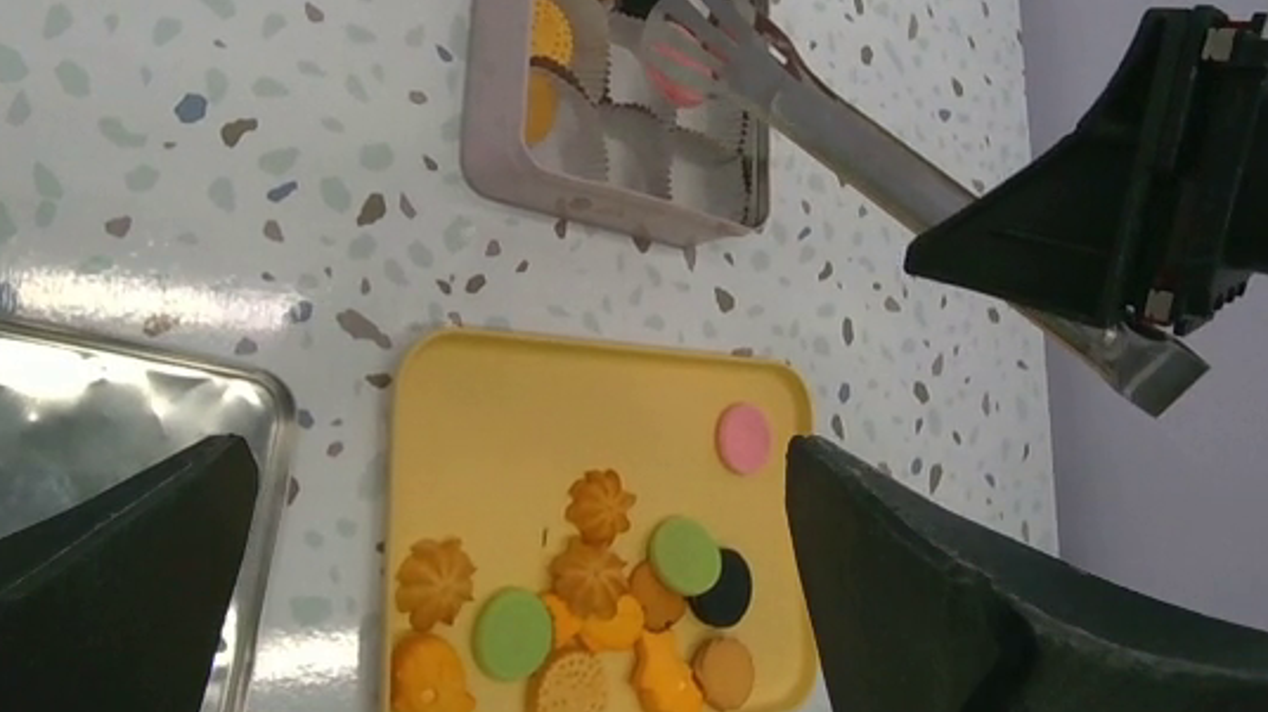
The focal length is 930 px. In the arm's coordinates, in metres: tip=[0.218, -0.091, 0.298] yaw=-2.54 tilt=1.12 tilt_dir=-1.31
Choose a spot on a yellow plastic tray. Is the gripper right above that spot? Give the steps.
Yellow plastic tray: at (507, 417)
Going straight down, the gripper lands at: (137, 457)
Gap right in the picture ≈ 0.181 m
Gap up in the picture ≈ 0.023 m
Picture right, in the arm's axes = (cos(yaw), sin(yaw)) = (cos(-2.54), sin(-2.54)) = (-0.824, -0.566)
Picture up, in the arm's axes = (-sin(yaw), cos(yaw)) = (0.566, -0.824)
Move = gap right × picture right + gap up × picture up = 0.181 × (-0.824, -0.566) + 0.023 × (0.566, -0.824) = (-0.136, -0.121) m
New position = tip + move = (0.218, -0.091) + (-0.136, -0.121) = (0.082, -0.212) m
Length of the move = √((-0.136)² + (-0.121)²) = 0.182 m
Lined up (within 0.02 m)? 0.182 ≥ 0.02, so no
